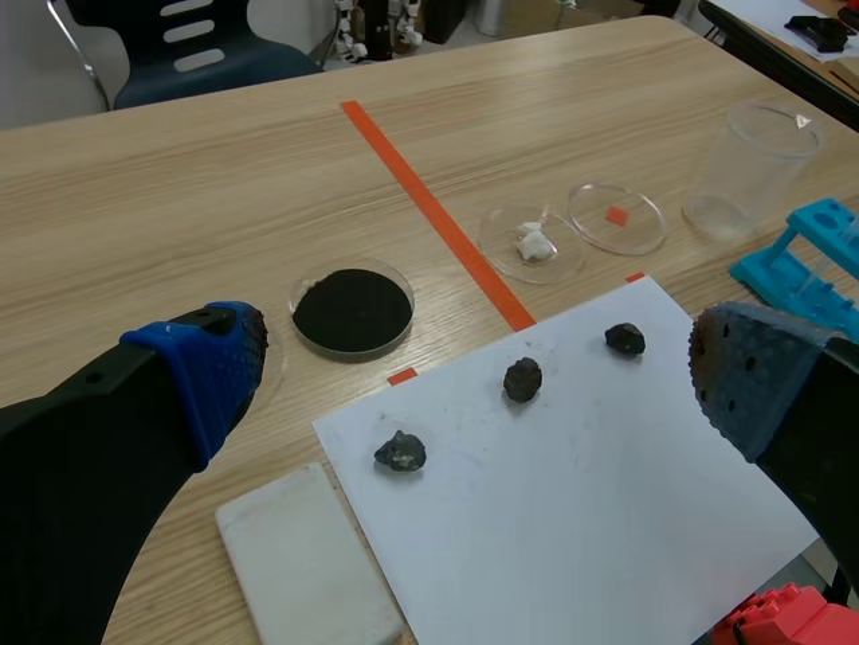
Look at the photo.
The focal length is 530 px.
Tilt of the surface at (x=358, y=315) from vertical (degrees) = 88°
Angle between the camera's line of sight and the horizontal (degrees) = 52°
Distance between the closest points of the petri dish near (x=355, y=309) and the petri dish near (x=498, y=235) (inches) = 2.9 inches
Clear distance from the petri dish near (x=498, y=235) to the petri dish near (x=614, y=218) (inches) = 0.4 inches
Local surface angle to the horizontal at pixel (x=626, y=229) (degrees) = 0°
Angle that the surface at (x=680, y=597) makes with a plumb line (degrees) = 89°
